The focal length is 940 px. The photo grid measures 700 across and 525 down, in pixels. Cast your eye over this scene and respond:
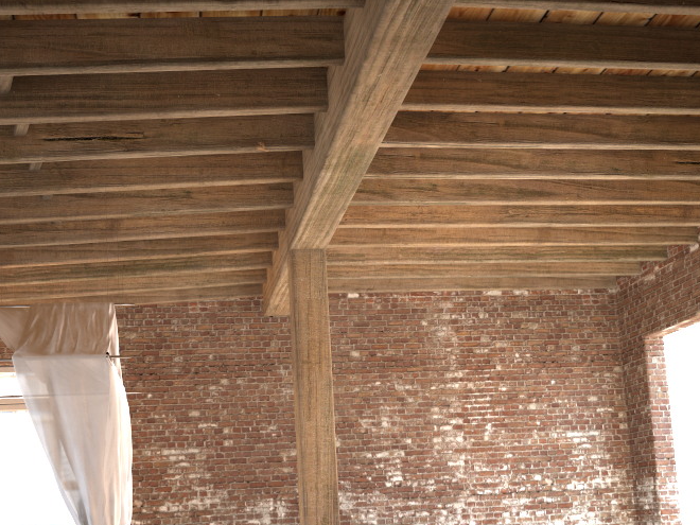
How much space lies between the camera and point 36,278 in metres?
8.73

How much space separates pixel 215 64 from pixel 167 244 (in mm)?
3513

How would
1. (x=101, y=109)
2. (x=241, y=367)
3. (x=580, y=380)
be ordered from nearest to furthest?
(x=101, y=109), (x=241, y=367), (x=580, y=380)

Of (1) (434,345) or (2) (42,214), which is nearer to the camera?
(2) (42,214)

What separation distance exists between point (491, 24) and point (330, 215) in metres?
2.03

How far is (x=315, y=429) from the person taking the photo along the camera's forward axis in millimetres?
7397

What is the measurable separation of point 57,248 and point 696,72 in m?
5.27

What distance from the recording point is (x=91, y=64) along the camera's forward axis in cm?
501

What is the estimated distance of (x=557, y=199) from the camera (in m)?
7.91

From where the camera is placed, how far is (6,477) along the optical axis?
9.41 m

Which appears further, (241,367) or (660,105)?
(241,367)

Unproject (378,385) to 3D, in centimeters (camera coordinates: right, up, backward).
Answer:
(31, -136, -1028)

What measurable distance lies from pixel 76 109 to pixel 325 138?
1484 millimetres

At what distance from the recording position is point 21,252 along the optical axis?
8180mm

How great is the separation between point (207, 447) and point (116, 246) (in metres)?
2.59

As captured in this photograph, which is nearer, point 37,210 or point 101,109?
point 101,109

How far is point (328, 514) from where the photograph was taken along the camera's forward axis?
23.7 ft

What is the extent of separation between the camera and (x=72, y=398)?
6.26 metres

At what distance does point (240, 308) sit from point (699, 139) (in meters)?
5.15

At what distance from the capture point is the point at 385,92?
5.12 metres

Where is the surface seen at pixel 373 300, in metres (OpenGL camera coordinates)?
(0.27, -0.43, -10.54)

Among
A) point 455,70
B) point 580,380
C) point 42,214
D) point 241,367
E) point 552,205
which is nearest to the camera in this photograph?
point 455,70

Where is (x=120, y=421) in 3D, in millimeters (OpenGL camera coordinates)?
(-1712, -1178, -6864)
